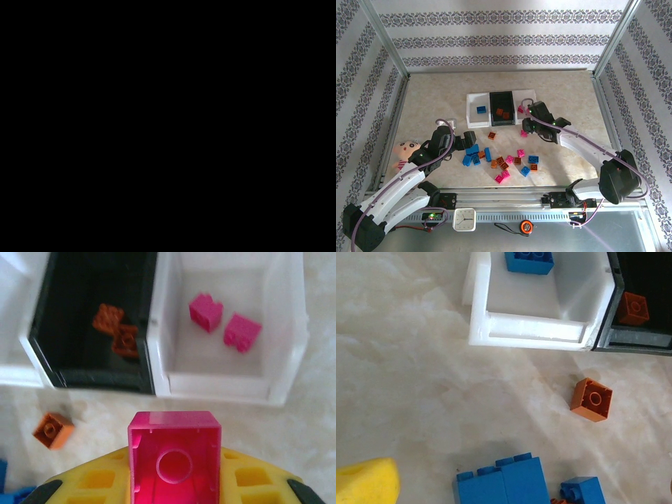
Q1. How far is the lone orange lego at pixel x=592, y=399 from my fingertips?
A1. 18.7 centimetres

